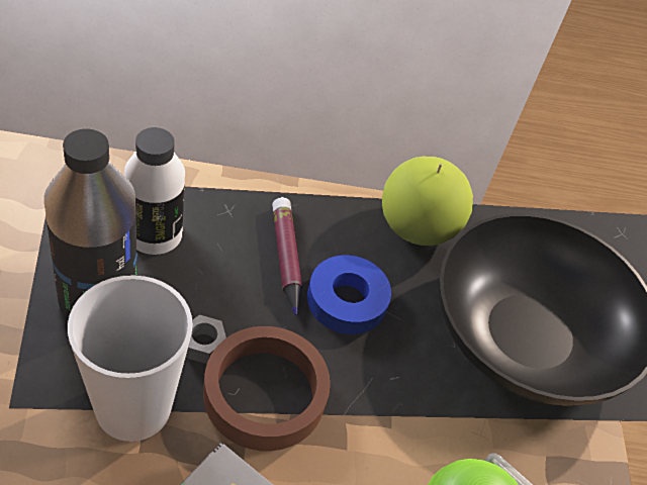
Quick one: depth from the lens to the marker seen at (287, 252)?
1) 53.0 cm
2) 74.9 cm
2
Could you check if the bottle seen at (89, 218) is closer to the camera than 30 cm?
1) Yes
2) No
2
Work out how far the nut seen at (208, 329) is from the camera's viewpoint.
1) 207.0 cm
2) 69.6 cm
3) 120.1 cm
2
